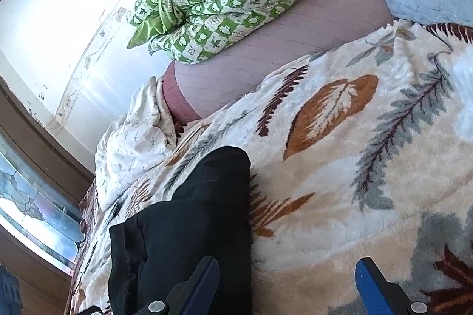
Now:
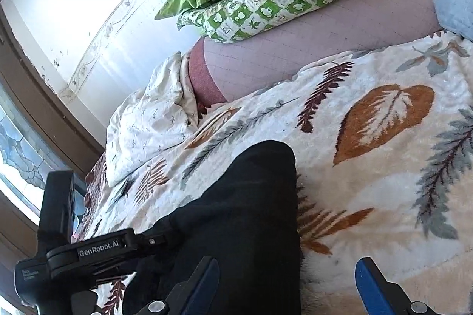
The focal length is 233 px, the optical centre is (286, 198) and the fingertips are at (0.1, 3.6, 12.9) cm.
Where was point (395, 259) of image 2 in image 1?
[332, 234]
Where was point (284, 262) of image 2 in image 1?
[239, 250]
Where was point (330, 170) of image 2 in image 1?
[279, 166]
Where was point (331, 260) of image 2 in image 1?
[273, 241]
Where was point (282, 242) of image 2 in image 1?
[238, 235]
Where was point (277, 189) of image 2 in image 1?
[231, 188]
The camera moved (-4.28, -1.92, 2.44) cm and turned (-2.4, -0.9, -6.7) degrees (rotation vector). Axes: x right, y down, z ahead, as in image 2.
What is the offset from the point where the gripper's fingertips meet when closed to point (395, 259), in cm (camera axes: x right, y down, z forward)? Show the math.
In image 1: (332, 234)
Lens distortion: too large to triangulate
Depth by eye ≈ 14.9 cm
Right of the camera ≈ 7.8 cm
Down from the camera ≈ 4.4 cm
Offset = (right, down, depth) - fingertips = (7.8, 4.4, 14.9) - (0.1, 3.6, 12.9) = (7.7, 0.8, 2.0) cm
Between the fingers? no
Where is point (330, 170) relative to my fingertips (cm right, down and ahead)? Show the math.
In image 1: (279, 166)
Lens distortion: small
With the camera's turn undone = (279, 166) rotated by (2.4, 0.9, 6.7) degrees = (287, 156)
Parallax in x = 287 - 330 = -43 px
Pixels from centre = 287 - 286 = 1 px
Depth = (focal length × move right - pixels from centre × move ahead) / parallax = (233 × (-4.28) - 1 × 2.44) / (-43) = (-997.24 - 2.44) / (-43) = -999.68 / (-43) = 23.2 cm
Right of the camera = (x - centre x) × depth / focal length = (330 - 286) × 23.2 / 233 = 4.4 cm
Down from the camera = (y - centre y) × depth / focal length = (170 - 198) × 23.2 / 233 = -2.8 cm
Offset = (right, down, depth) - fingertips = (4.4, -2.8, 23.2) - (0.1, 3.6, 12.9) = (4.3, -6.4, 10.3) cm
Between the fingers? no
